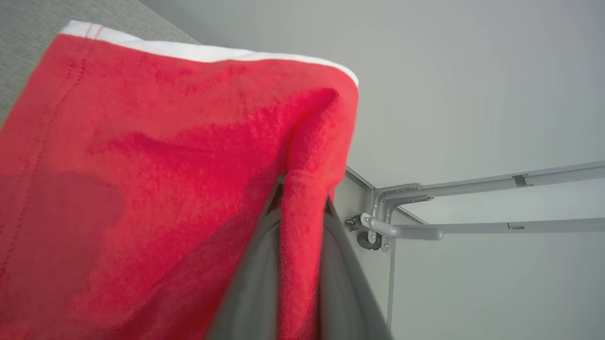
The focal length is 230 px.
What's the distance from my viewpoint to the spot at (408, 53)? 43.9cm
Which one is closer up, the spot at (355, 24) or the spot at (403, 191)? the spot at (355, 24)
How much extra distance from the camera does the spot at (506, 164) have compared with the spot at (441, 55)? 23.8cm
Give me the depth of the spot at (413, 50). 43.2cm
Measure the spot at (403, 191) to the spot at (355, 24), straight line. 59.8cm
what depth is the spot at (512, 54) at 39.8cm
